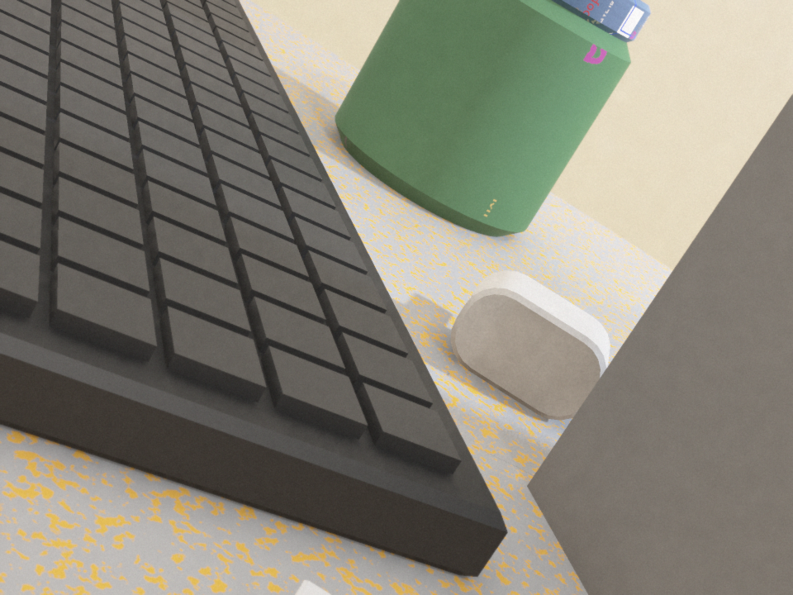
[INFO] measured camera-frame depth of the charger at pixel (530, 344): 12 inches
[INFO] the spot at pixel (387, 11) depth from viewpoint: 149 inches
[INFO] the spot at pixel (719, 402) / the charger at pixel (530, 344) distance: 3 inches
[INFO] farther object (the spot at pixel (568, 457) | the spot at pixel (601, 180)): the spot at pixel (601, 180)
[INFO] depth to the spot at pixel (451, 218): 17 inches
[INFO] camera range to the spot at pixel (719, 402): 9 inches
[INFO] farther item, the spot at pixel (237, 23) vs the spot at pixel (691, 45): the spot at pixel (691, 45)
